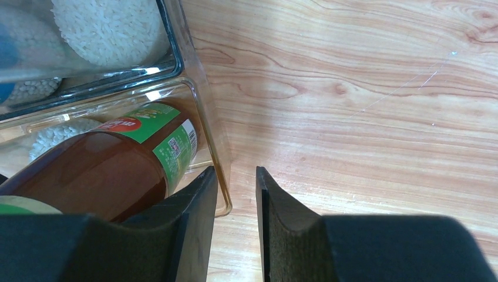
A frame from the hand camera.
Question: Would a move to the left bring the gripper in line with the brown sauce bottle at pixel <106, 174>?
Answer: Yes

